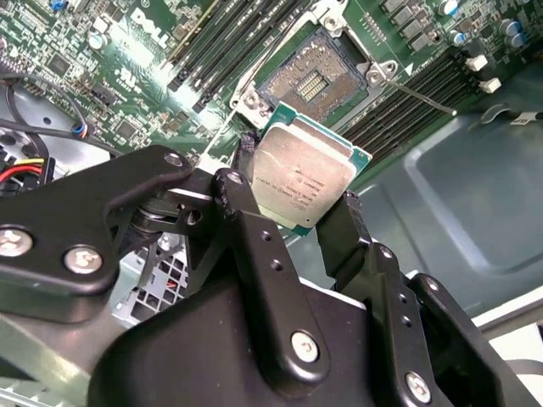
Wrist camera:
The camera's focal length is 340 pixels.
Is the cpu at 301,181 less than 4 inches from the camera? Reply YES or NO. NO
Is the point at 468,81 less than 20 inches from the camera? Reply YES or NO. YES
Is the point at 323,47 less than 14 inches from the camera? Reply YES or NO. YES
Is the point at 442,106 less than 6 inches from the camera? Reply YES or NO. NO
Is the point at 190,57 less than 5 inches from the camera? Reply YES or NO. NO
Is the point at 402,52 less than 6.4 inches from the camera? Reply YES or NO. NO
